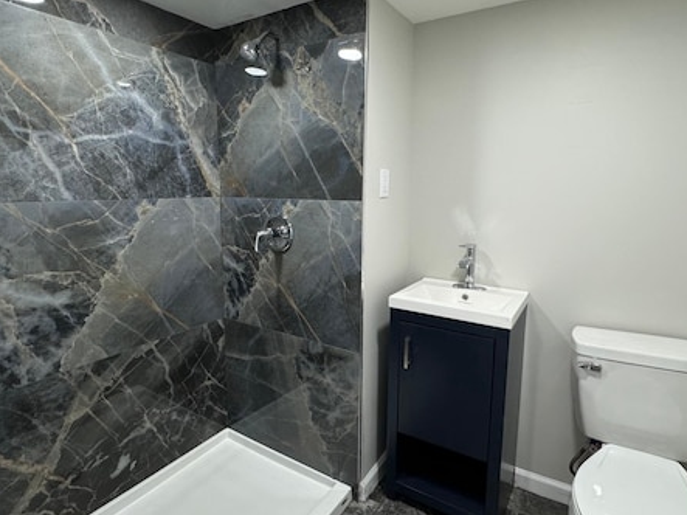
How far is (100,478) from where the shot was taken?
1.81 meters

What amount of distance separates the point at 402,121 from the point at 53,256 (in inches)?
61.8

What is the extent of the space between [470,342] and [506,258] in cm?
51

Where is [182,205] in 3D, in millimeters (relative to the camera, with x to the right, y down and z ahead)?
(-785, -262, 2007)

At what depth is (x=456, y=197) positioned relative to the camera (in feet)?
6.24

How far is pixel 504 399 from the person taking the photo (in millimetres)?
1496

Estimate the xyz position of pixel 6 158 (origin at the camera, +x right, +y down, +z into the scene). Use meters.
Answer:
(-1.16, -0.35, 1.45)

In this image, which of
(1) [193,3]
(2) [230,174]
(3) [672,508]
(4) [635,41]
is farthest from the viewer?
(2) [230,174]

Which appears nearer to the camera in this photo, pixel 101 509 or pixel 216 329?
pixel 101 509

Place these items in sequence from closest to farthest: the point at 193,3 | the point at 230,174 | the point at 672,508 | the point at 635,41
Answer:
the point at 672,508
the point at 635,41
the point at 193,3
the point at 230,174

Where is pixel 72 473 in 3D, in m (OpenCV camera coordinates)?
(-1.09, 0.87, 1.72)

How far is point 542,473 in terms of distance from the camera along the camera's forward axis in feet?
6.10

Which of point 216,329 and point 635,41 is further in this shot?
point 216,329

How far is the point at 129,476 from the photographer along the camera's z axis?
6.33ft

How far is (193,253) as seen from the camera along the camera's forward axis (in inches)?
81.9

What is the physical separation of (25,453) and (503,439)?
1.80 m

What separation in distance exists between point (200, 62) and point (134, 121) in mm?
499

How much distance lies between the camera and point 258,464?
2.18 m

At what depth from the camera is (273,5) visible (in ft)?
5.80

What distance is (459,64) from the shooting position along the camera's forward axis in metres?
1.81

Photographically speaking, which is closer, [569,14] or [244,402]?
[569,14]

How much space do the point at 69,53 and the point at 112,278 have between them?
90 centimetres

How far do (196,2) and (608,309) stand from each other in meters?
2.23
